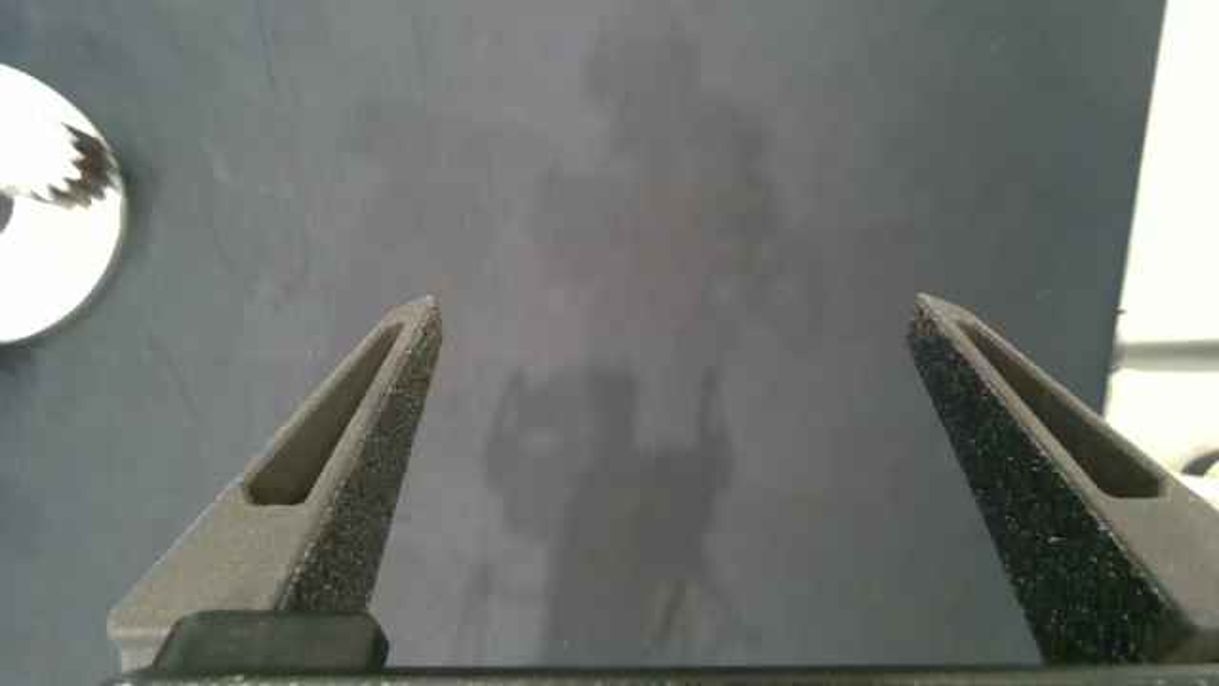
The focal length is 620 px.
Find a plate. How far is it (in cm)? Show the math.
Position in the image: (39, 267)
Endpoints: (63, 98), (63, 321)
Size in the image = 321 - 98 = 223 px
True size ~ 11.5 cm
Distance from the camera = focal length * true size / size in the image = 620 * 11.5 / 223 = 32.0 cm
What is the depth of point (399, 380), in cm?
10.4
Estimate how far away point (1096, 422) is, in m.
0.09
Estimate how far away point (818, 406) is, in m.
0.34
